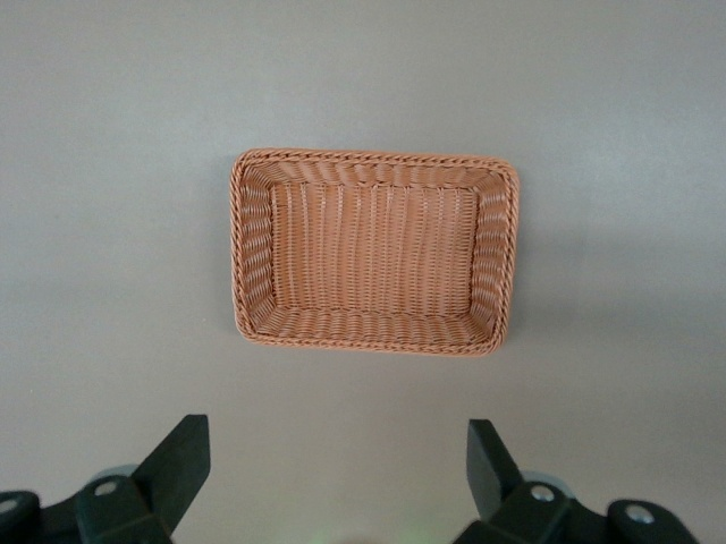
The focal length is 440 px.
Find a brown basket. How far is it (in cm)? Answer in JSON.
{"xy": [364, 249], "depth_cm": 59.8}
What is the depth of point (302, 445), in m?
0.665
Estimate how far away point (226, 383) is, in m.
0.650
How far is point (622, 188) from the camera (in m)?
0.571
